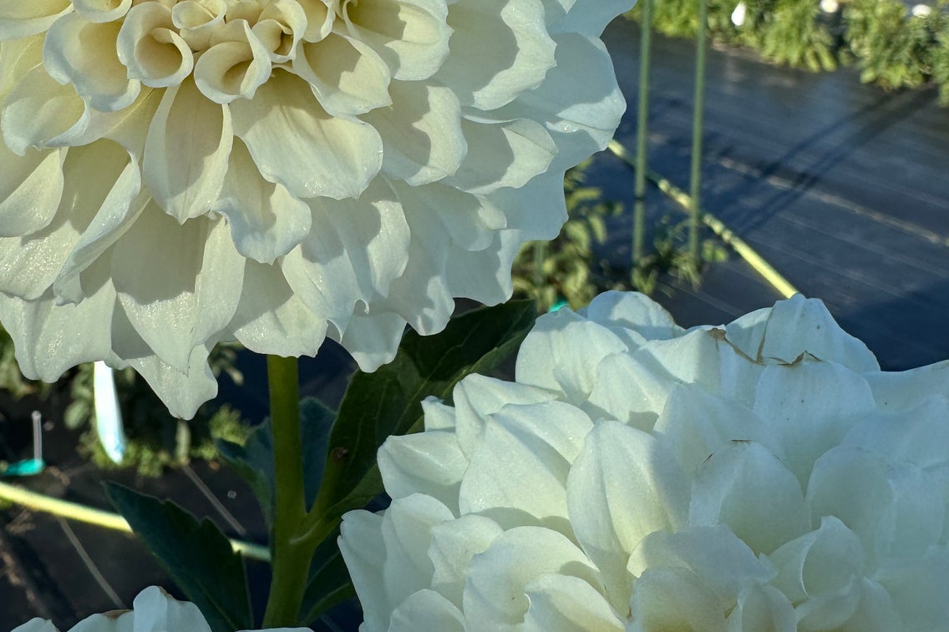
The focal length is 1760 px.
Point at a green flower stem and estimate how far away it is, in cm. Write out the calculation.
Location: (286, 498)
Opposite edges: (280, 354), (290, 624)
Span in the image = sqrt((290 - 280)^2 + (624 - 354)^2) = 270 px
Physical span: about 6.9 cm
Distance = focal length * physical span / span in the image = 1760 * 6.9 / 270 = 45.0 cm
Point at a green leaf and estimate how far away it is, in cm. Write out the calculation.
Location: (408, 392)
Opposite edges: (320, 491), (520, 297)
Span in the image = sqrt((520 - 320)^2 + (491 - 297)^2) = 279 px
Physical span: about 7.1 cm
Distance = focal length * physical span / span in the image = 1760 * 7.1 / 279 = 44.8 cm
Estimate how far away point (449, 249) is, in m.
0.394
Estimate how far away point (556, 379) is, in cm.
38.5
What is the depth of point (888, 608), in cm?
34.2
